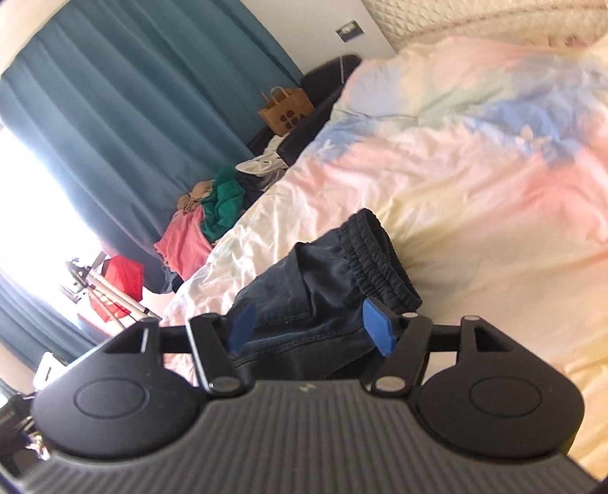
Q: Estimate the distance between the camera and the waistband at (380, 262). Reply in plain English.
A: Somewhere near 32.8 cm.
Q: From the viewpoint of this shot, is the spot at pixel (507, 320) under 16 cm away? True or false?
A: False
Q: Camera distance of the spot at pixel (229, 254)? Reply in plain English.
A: I'd say 78.0 cm.
